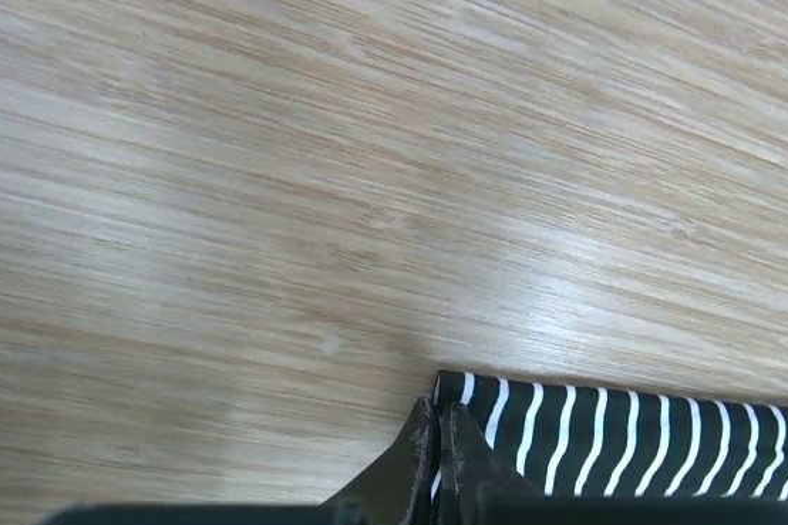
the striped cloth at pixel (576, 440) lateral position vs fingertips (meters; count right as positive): +0.039
